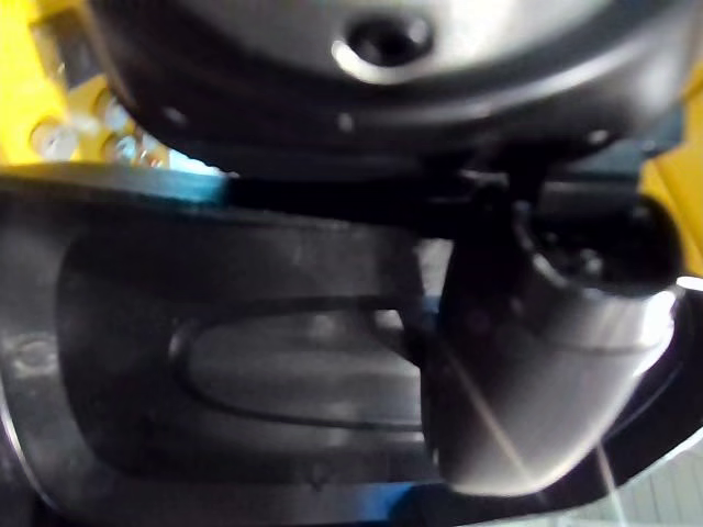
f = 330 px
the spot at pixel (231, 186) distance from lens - 81 mm
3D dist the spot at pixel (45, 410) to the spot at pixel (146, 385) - 35 mm
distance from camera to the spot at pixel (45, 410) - 105 mm
